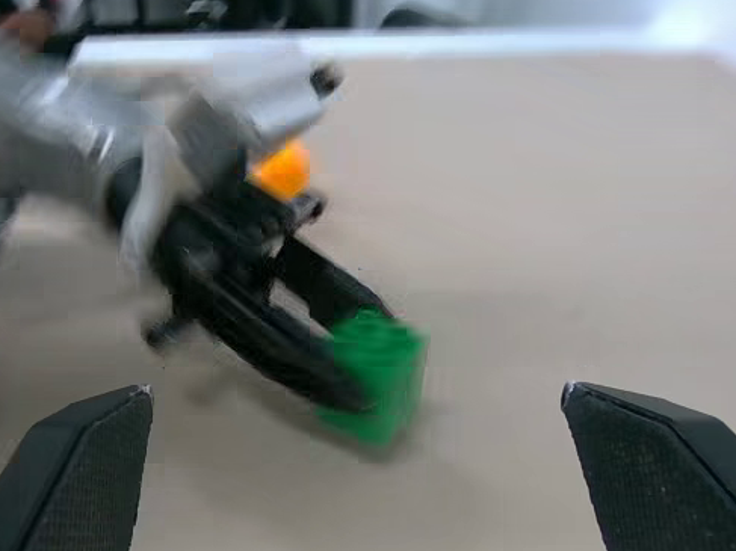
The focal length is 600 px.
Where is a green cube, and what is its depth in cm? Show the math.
Position in the image: (375, 346)
Edge pixels: (364, 441), (383, 314)
Apparent size = √((383 − 364)² + (441 − 314)²) = 128 px
Physical size ≈ 5.3 cm
Distance = focal length × physical size / apparent size = 600 × 5.3 / 128 = 24.8 cm
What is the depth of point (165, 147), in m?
0.231
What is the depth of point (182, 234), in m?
0.233
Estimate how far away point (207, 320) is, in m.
0.234
